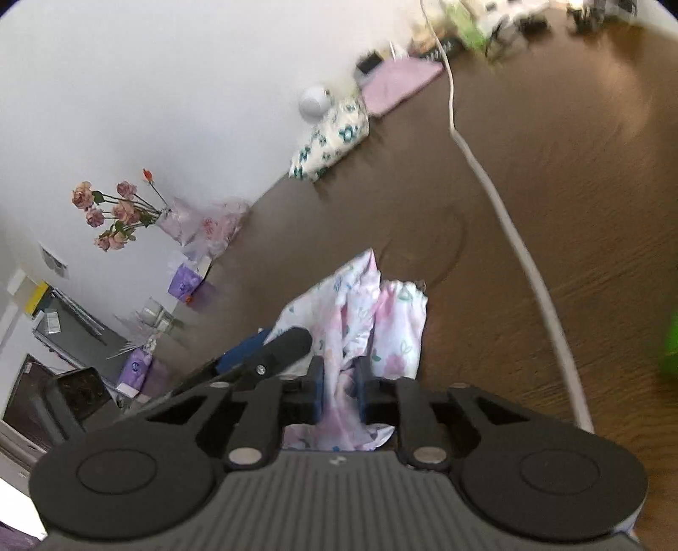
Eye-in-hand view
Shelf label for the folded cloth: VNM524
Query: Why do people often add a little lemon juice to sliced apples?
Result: Lemon juice slows the browning of the cut apple.
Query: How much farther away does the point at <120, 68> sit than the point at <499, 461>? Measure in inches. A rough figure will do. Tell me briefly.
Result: Around 21 inches, I think.
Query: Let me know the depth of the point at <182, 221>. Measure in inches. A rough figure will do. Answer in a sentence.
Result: It's 36 inches away.
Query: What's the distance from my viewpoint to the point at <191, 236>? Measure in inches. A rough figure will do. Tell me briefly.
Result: Depth: 34 inches.
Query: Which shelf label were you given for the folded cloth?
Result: VNM524
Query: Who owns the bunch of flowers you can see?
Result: Can't tell from the photo
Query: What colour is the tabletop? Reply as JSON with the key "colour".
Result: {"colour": "brown"}
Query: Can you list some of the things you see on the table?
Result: Floral cloths, flowers, a pink cloth, a cable
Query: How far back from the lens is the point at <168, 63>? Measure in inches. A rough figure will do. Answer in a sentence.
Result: I'd estimate 24 inches.
